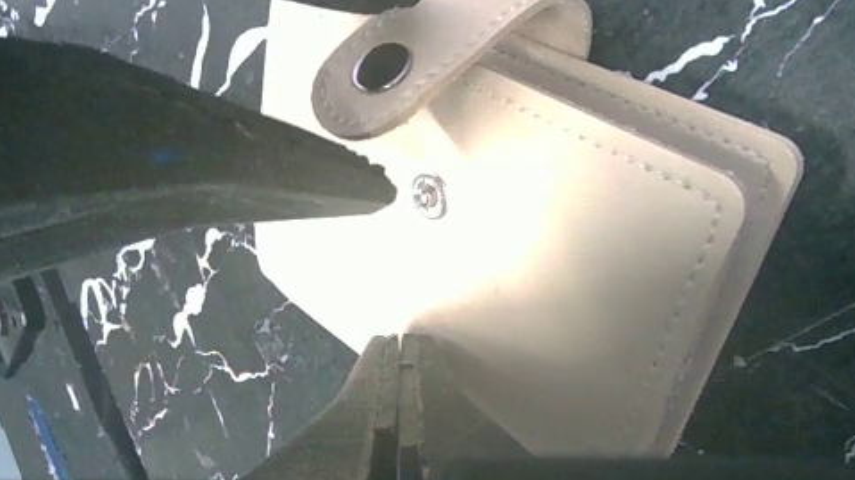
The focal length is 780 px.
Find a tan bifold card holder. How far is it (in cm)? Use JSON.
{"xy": [564, 245], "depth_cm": 12.0}
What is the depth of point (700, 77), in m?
0.12
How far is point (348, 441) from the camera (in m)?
0.09
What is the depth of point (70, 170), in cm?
6.5
